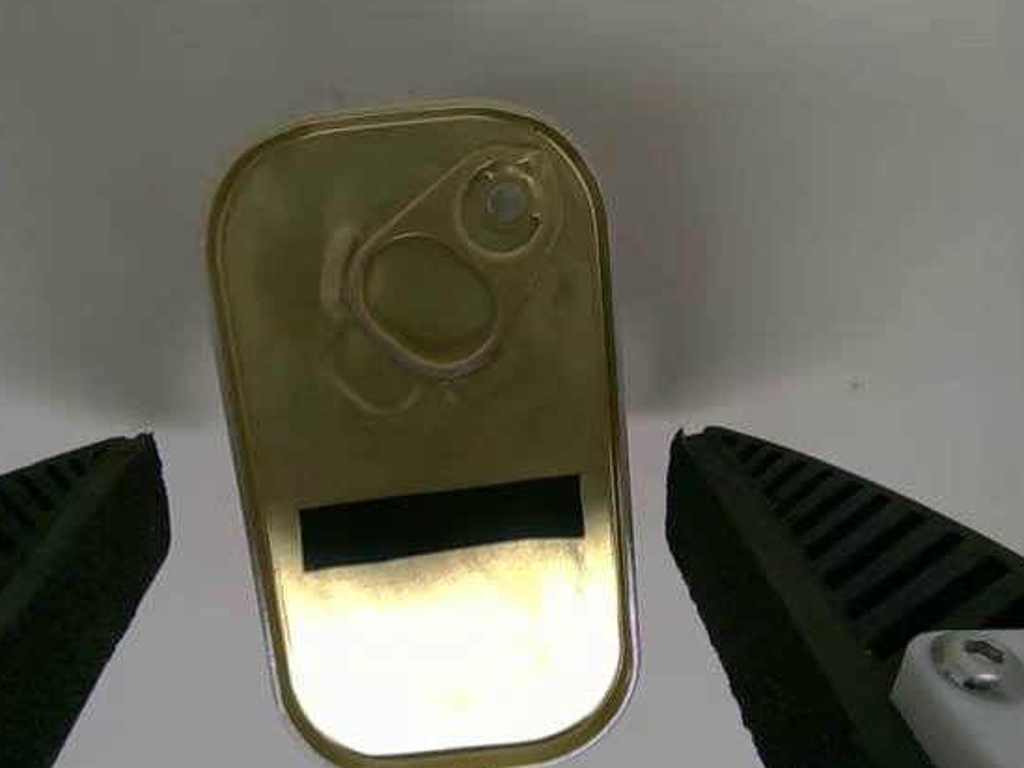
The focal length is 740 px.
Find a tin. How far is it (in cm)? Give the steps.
Location: (431, 388)
Opposite edges: (234, 460), (624, 424)
Apparent size = √((624 - 234)² + (460 - 424)²) = 392 px
True size ≈ 6.0 cm
Depth = focal length × true size / apparent size = 740 × 6.0 / 392 = 11.3 cm
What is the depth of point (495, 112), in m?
0.10
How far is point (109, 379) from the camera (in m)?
0.15
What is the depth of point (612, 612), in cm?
11.5
